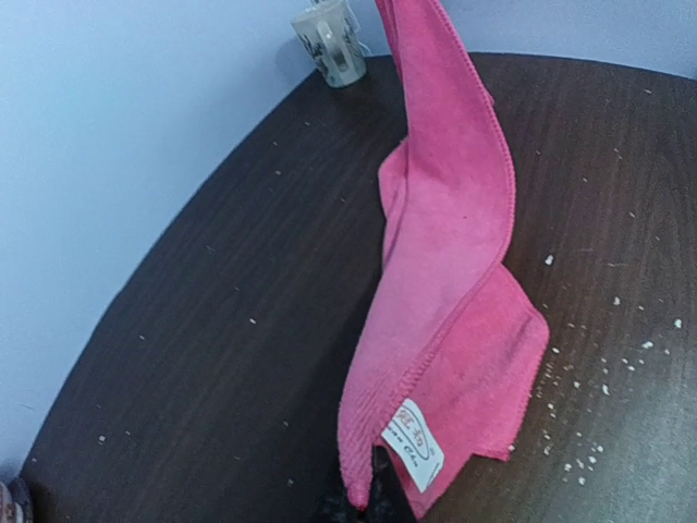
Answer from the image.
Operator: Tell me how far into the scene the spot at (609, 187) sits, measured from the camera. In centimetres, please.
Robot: 27.7
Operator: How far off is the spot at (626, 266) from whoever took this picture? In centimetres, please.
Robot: 23.4
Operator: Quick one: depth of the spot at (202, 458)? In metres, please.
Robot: 0.278
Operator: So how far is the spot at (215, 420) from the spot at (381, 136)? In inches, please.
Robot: 14.6
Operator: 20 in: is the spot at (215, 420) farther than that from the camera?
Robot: No.
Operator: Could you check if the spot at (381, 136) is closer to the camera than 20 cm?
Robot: No.
